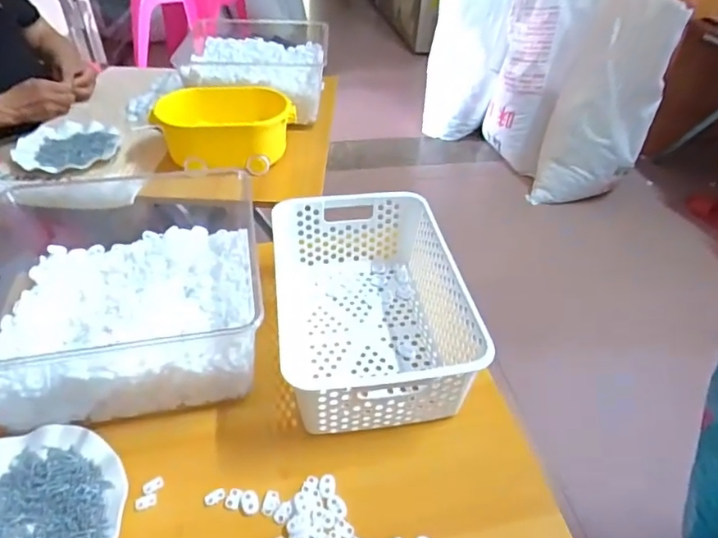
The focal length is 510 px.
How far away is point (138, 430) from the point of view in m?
0.54

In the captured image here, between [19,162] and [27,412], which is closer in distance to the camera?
[27,412]

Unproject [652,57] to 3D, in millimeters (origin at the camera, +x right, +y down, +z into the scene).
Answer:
(831, -597, 1435)

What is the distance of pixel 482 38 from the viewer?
1826mm

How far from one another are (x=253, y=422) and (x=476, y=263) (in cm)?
167.1

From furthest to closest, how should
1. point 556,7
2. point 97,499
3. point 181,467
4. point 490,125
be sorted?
point 490,125 > point 556,7 > point 181,467 > point 97,499

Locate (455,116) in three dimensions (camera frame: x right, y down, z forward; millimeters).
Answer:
(385, -611, 2029)

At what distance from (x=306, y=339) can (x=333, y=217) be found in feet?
0.56

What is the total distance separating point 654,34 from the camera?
1.41 metres

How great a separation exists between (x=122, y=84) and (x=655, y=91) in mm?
1448

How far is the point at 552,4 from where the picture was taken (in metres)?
1.60

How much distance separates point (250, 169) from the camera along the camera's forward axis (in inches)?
36.08

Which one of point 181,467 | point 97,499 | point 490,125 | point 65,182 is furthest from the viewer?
point 490,125

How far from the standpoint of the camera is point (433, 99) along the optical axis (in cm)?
209.8

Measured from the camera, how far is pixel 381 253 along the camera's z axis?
74.7 centimetres

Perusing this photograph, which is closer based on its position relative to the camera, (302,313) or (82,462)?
(82,462)

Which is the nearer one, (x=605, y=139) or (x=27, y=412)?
(x=27, y=412)

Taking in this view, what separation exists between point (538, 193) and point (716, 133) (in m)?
0.63

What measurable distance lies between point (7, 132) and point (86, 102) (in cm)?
16.6

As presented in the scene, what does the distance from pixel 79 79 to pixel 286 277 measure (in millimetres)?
773

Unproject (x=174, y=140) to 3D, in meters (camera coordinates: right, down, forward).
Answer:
(-0.325, -0.226, 0.893)

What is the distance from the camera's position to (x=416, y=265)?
74.6cm

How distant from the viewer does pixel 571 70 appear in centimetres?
164.6
